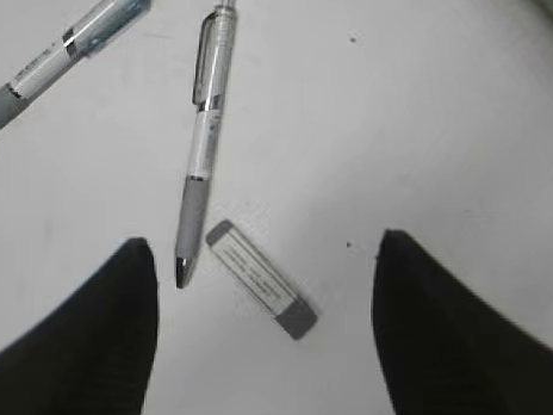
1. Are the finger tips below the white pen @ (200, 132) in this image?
Yes.
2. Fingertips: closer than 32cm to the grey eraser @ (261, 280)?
Yes
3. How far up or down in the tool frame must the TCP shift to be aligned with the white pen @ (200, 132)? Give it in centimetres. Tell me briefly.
Go 3cm down.
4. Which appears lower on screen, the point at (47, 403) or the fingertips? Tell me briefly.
The point at (47, 403) is lower in the image.
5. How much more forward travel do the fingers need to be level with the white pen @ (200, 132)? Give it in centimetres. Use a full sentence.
Along where the gripper points, the separation between its tips and the white pen @ (200, 132) is 15cm.
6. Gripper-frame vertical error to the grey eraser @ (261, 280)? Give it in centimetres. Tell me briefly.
It's 9cm down in the gripper's frame.
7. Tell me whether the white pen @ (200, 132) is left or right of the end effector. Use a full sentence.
With respect to the fingers, the white pen @ (200, 132) is located on the left.
